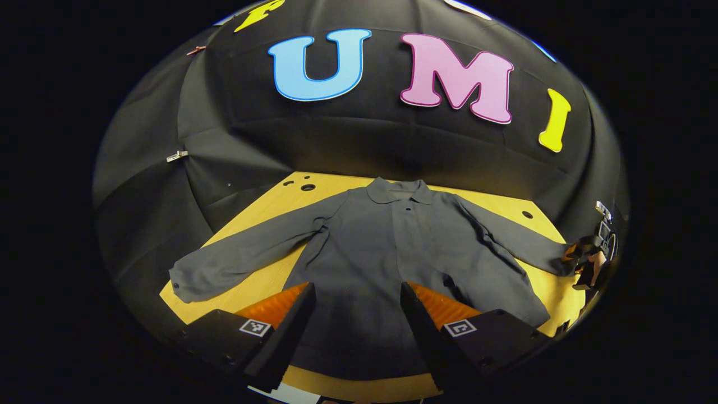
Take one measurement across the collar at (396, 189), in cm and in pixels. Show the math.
Real size ≈ 22.1 cm
Edges: (366, 189), (432, 191)
Apparent size = √((432 − 366)² + (191 − 189)²) = 66 px
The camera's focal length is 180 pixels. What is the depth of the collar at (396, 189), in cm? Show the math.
Depth = focal length × real size / apparent size = 180 × 22.1 / 66 = 60.3 cm
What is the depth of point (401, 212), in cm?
46.7
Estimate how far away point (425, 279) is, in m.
0.27
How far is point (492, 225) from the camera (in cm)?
37.6
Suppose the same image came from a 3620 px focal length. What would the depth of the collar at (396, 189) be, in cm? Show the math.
Depth = focal length × real size / apparent size = 3620 × 22.1 / 66 = 1212.2 cm
